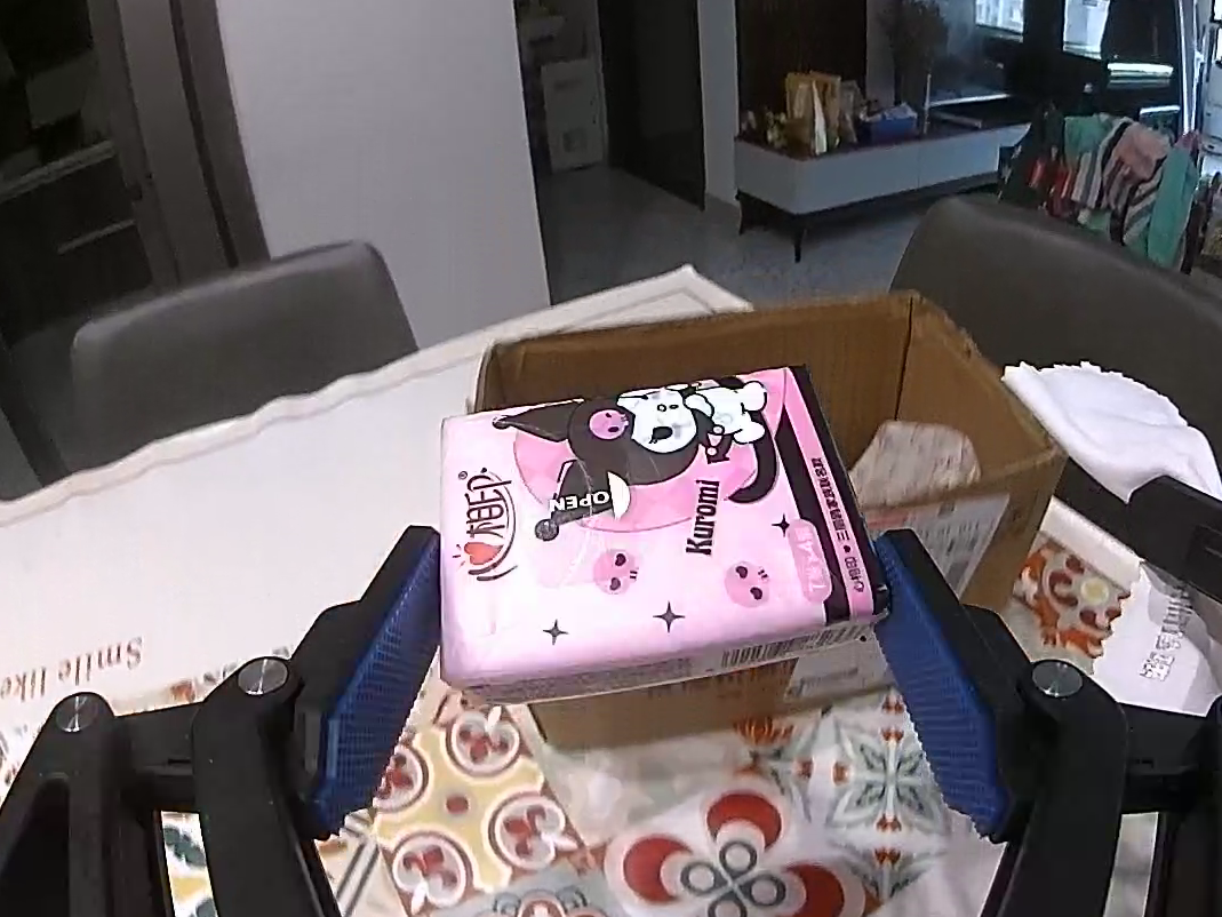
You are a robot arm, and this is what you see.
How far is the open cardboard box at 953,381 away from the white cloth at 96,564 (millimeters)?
611
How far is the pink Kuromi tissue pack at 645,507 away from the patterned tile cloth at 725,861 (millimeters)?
243
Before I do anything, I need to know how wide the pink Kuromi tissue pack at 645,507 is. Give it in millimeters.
70
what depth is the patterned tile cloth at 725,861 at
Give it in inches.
9.9
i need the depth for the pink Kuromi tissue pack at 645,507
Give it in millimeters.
114
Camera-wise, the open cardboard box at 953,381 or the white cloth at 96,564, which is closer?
open cardboard box
